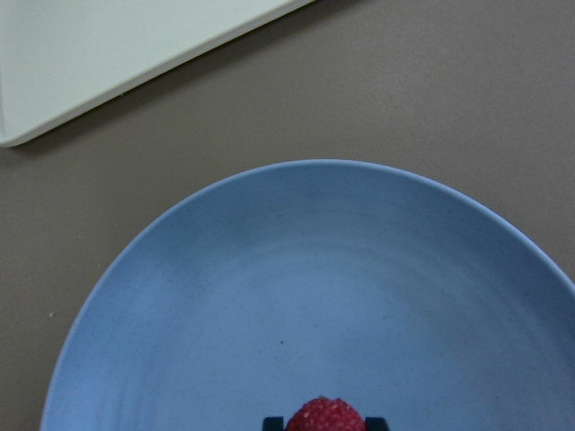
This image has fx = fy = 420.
<question>Which is nearer to the camera, would you say: the strawberry at pixel (325,415) or the plate at pixel (314,269)?
a: the strawberry b: the plate</question>
<answer>a</answer>
<question>Which is nearer to the camera, would you say: pixel (488,273) or pixel (10,322)?
a: pixel (488,273) b: pixel (10,322)</question>
<answer>a</answer>
<question>Which is nearer to the camera, would you say: pixel (482,308) or pixel (192,326)?
a: pixel (482,308) b: pixel (192,326)</question>
<answer>a</answer>
